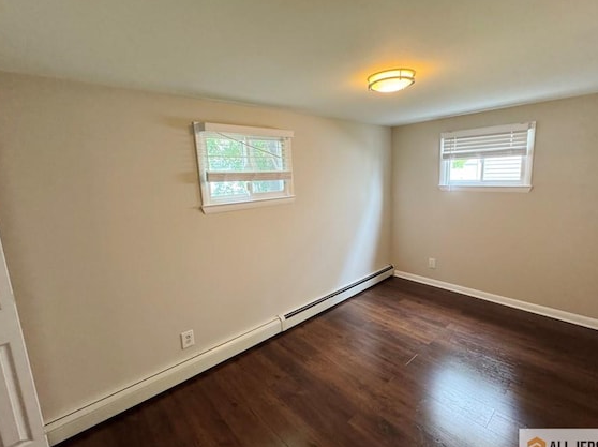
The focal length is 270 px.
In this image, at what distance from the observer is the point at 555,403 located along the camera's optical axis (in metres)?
1.74

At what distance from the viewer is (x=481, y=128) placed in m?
2.91

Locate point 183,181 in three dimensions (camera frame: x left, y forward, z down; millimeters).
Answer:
(853, 2087, -317)

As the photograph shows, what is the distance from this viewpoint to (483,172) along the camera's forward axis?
300cm

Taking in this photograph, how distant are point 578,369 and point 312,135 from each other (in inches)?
118

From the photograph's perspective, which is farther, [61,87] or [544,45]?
[61,87]

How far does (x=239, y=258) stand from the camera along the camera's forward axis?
8.07ft

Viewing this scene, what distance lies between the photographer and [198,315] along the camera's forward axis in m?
2.28

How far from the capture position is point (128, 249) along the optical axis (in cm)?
190

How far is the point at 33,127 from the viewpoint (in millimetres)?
1555

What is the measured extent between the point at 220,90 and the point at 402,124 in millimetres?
2613

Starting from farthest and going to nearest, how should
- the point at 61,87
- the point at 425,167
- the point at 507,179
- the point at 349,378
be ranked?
the point at 425,167, the point at 507,179, the point at 349,378, the point at 61,87

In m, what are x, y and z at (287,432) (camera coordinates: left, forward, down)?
(0.06, 1.70, 1.27)

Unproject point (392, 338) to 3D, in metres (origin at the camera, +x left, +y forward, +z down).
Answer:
(-0.90, 2.57, 1.08)

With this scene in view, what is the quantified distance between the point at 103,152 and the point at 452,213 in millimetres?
3503

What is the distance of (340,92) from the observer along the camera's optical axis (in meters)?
2.08

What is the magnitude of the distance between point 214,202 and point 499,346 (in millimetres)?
2751

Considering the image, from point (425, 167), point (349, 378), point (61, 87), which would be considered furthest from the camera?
point (425, 167)

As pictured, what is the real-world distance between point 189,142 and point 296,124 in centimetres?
109

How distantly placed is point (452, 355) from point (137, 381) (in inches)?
96.6

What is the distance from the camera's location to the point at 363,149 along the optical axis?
345 centimetres

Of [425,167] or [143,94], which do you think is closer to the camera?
[143,94]

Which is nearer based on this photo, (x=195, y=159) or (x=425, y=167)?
(x=195, y=159)
